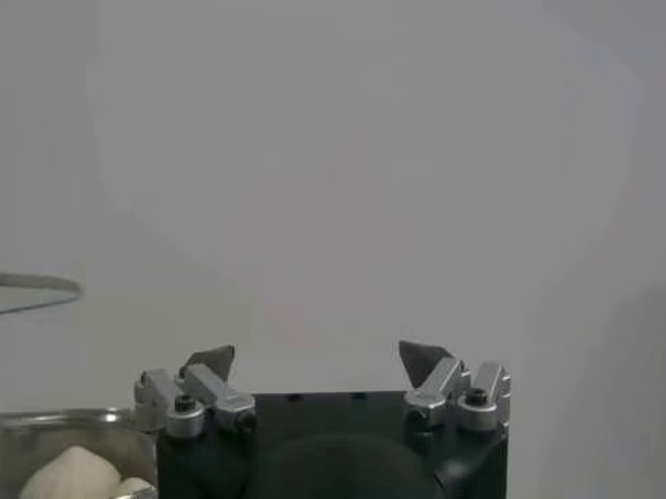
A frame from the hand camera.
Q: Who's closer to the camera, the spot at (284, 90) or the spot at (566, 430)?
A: spot at (284, 90)
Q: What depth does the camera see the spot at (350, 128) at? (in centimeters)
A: 52.7
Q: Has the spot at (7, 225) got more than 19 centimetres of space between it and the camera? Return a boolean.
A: True
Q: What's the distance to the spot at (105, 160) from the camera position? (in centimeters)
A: 46.7
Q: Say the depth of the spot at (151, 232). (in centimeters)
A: 48.2
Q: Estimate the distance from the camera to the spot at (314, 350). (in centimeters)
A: 53.5
